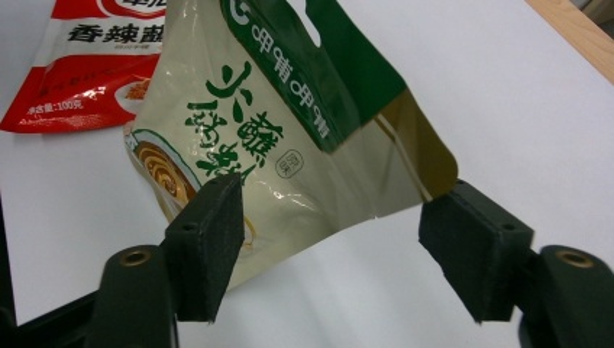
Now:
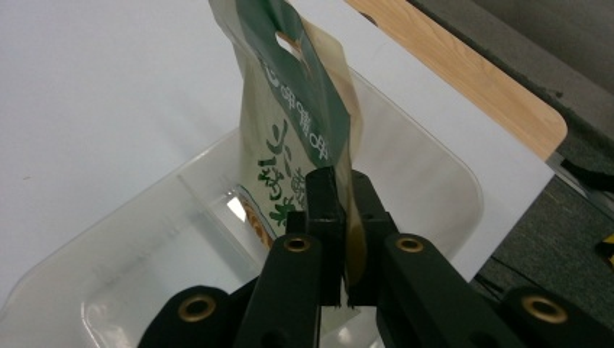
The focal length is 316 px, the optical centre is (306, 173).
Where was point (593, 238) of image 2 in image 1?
out of view
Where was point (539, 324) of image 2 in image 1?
on the gripper
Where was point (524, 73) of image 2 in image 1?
out of view
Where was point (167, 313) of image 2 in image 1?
on the gripper
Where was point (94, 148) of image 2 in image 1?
out of view
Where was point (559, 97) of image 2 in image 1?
out of view
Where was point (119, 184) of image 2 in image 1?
out of view
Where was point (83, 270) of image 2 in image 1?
out of view
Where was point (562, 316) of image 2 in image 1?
on the gripper
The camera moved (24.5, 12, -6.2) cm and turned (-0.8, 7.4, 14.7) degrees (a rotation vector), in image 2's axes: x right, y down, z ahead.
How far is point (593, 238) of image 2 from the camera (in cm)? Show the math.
Same point in image 1: out of view, so can't triangulate
Depth ≈ 96.0 cm
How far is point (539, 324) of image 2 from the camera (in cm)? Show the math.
Same point in image 1: it moves with the camera, so can't triangulate
Depth ≈ 5.0 cm
